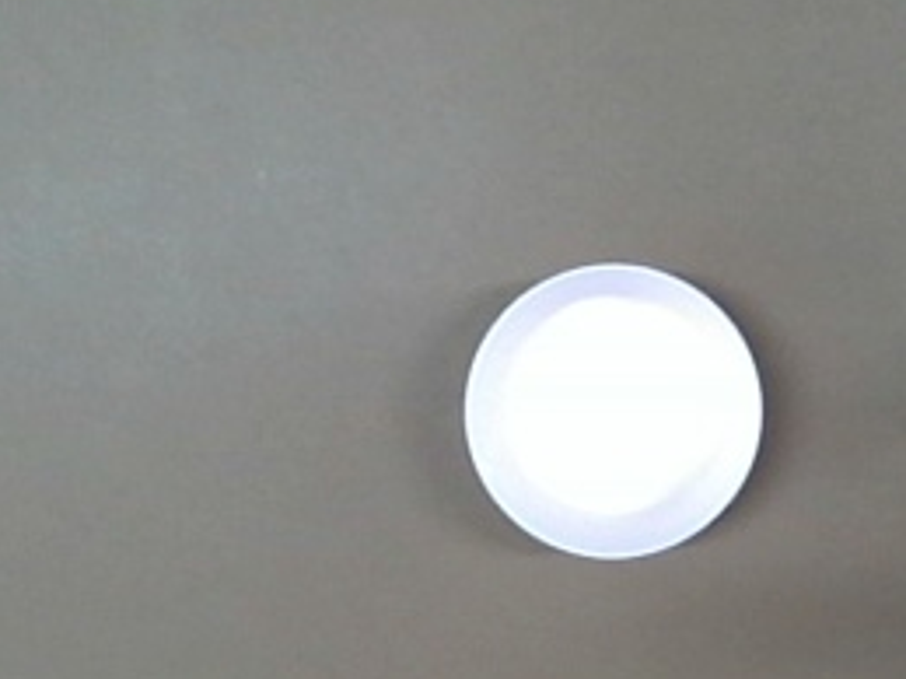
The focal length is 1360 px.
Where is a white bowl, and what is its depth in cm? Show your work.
Pixel: (613, 411)
Edges: (463, 411), (764, 411)
Apparent size = 764 - 463 = 301 px
True size ≈ 12.8 cm
Depth = focal length · true size / apparent size = 1360 · 12.8 / 301 = 57.8 cm
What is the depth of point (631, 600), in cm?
60.6
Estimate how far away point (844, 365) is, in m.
0.59
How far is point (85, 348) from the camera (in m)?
0.60
